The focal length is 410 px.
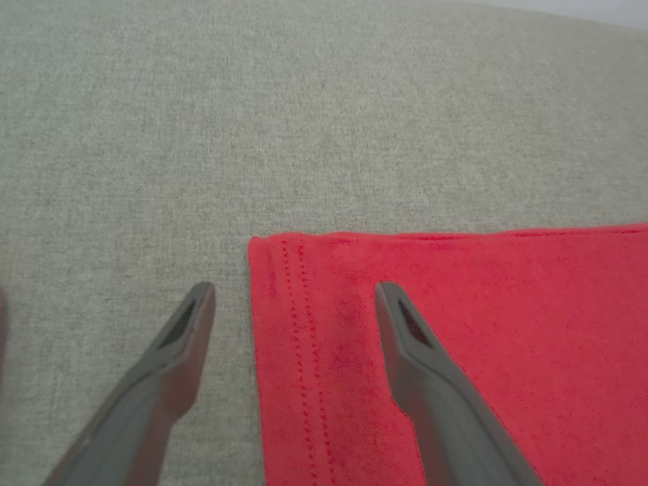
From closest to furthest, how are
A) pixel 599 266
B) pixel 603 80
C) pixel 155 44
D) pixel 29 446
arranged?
pixel 29 446
pixel 599 266
pixel 155 44
pixel 603 80

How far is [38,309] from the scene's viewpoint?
10.9 cm

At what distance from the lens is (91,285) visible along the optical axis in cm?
11.5

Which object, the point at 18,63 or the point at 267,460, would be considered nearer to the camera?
the point at 267,460

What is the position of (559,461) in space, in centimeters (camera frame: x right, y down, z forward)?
(6.5, 6.1, 11.3)

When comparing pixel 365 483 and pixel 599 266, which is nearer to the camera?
pixel 365 483

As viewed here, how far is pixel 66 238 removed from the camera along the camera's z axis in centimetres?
12.1

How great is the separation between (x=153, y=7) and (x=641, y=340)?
243 mm

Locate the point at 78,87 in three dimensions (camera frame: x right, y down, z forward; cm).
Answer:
(-9.9, -6.3, 15.4)

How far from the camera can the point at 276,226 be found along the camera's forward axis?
0.14 metres

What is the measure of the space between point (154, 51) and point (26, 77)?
5.3 cm

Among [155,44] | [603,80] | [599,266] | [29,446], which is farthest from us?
[603,80]

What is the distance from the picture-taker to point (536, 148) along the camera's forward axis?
0.18m

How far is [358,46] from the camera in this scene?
195mm

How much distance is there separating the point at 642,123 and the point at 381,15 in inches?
5.47

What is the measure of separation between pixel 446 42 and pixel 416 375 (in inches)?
7.45

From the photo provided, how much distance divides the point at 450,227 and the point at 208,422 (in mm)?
102

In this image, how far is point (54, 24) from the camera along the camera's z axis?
174 millimetres

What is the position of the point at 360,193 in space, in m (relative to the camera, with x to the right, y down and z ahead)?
(0.013, -0.018, 0.148)

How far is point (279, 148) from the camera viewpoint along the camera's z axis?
0.15 m

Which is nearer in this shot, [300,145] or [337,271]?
[337,271]

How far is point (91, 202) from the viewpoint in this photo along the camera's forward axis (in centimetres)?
12.8

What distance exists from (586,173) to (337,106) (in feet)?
0.35
